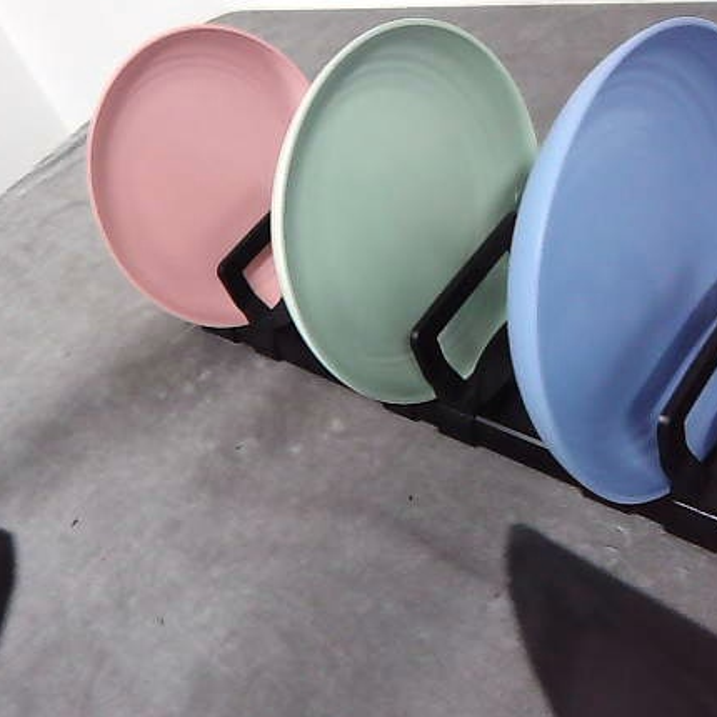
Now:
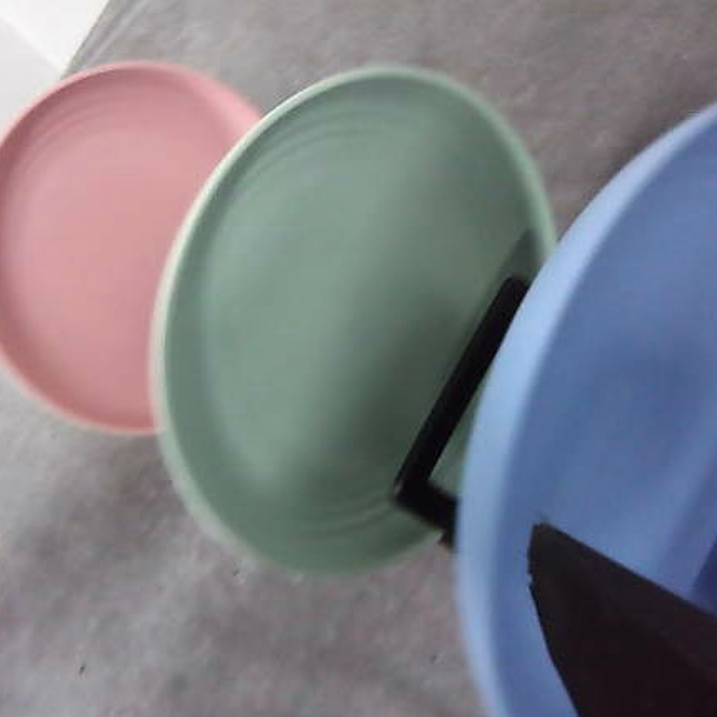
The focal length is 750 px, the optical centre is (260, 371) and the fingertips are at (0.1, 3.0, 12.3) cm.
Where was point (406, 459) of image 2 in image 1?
[425, 313]
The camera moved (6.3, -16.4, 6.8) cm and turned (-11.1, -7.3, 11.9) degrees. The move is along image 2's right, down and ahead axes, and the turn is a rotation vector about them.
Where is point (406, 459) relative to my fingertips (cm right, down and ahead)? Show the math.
Same point in image 1: (425, 313)
Lens distortion: small
With the camera's turn undone = (425, 313) rotated by (11.1, 7.3, -11.9) degrees = (504, 112)
Disparity in y = 112 − 459 = -347 px
Pixels from centre = 112 − 371 = -259 px
Depth = (focal length × move down − pixels from centre × move ahead) ÷ disparity = (750 × (-16.4) − (-259) × 6.8) ÷ (-347) = (-12300 − (-1761.2)) ÷ (-347) = -10538.8 ÷ (-347) = 30.4 cm
Right of the camera = (x − centre x) × depth ÷ focal length = (406 − 260) × 30.4 ÷ 750 = 5.9 cm
Down from the camera = (y − centre y) × depth ÷ focal length = (459 − 371) × 30.4 ÷ 750 = 3.6 cm
Offset = (right, down, depth) − fingertips = (5.9, 3.6, 30.4) − (0.1, 3.0, 12.3) = (5.8, 0.6, 18.1) cm
Would closing now pinch that exact spot? no
